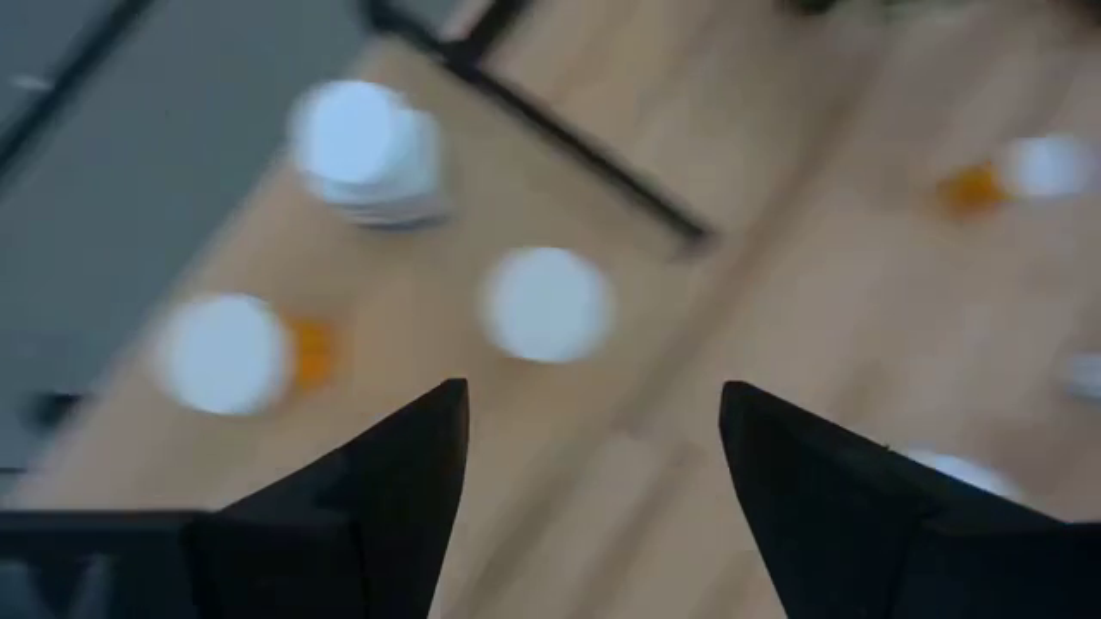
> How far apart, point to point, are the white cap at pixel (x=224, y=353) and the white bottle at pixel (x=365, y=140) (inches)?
3.7 inches
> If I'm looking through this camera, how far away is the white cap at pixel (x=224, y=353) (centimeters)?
20.5 centimeters
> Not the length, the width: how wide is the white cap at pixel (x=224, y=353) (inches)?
1.8 inches
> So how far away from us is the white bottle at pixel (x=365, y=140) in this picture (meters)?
0.197 meters
